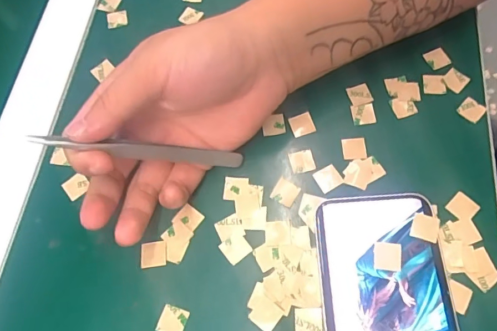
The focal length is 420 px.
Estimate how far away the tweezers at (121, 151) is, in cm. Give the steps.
Edge pixels: (26, 139), (243, 162)
True size across the view ≈ 12.4 cm
Size in the image = √((243 − 26)² + (162 − 139)²) = 218 px
Distance = focal length × true size / size in the image = 420 × 12.4 / 218 = 23.9 cm
